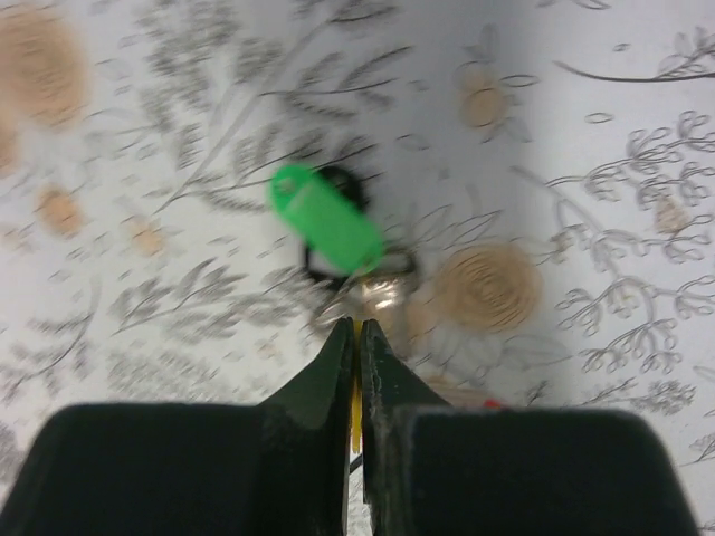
<question>Work out how far the spot at pixel (665, 98) is from the camera's viewpoint.</question>
<answer>129 millimetres</answer>
<question>Of the spot at pixel (444, 391) and the spot at pixel (153, 141), which lies nearer to the camera?</question>
<answer>The spot at pixel (153, 141)</answer>
<question>How far back from the lens is the spot at pixel (539, 152)?</question>
<answer>141 millimetres</answer>
<question>How far do you reckon the spot at pixel (182, 18) is from the spot at pixel (235, 179)?</question>
<answer>53 millimetres</answer>
<question>I'm wondering how far the spot at pixel (153, 141) is from the spot at pixel (665, 98).</question>
<answer>170 millimetres</answer>
<question>Please tell me the depth of the spot at pixel (210, 63) as seen from the camera.</question>
<answer>145 millimetres</answer>
